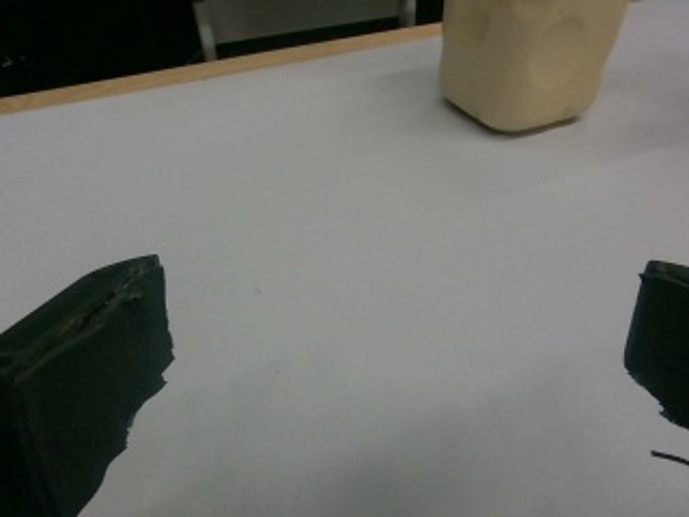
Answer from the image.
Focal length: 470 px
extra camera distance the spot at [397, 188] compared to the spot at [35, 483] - 8 inches
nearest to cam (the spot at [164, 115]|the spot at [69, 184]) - The spot at [69, 184]
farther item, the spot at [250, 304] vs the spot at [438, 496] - The spot at [250, 304]
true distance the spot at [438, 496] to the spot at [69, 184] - 10 inches
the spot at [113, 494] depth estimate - 6 inches
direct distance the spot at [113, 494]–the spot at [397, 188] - 7 inches
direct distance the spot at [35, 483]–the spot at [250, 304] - 5 inches
